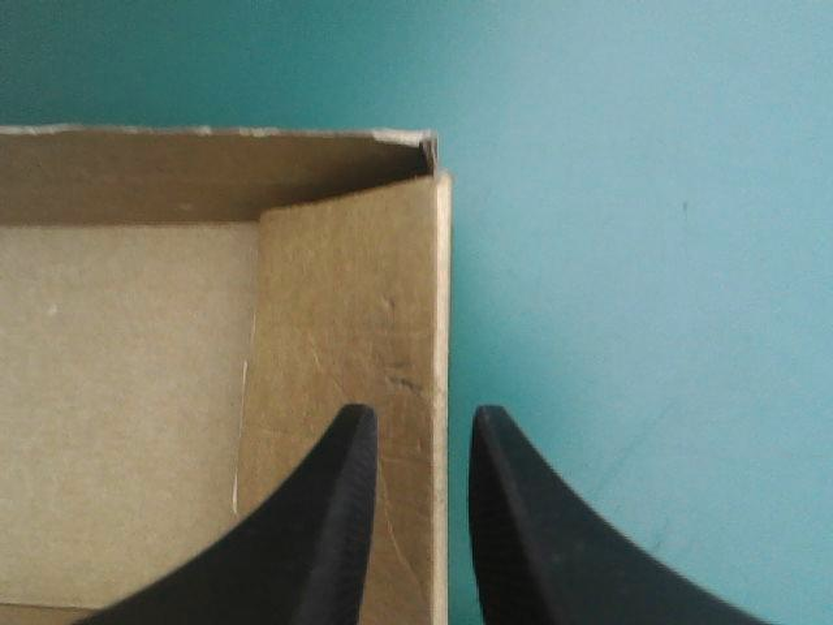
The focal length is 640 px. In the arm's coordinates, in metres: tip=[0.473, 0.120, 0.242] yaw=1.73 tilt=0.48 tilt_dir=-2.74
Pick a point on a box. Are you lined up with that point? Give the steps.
Box: at (212, 287)
Going straight down, the gripper lands at: (442, 422)
Offset right in the image ≈ -0.111 m
Offset up in the image ≈ 0.046 m
Image right, in the arm's axes = (cos(yaw), sin(yaw)) = (cos(1.73), sin(1.73)) = (-0.159, 0.987)
Image up, in the arm's axes = (-sin(yaw), cos(yaw)) = (-0.987, -0.159)
Move = offset right × image right + offset up × image up = -0.111 × (-0.159, 0.987) + 0.046 × (-0.987, -0.159) = (-0.028, -0.117) m
Target = tip + move = (0.473, 0.120) + (-0.028, -0.117) = (0.445, 0.003) m
Distance to move = √((-0.028)² + (-0.117)²) = 0.120 m
Lined up (within 0.02 m)? 0.120 ≥ 0.02, so no
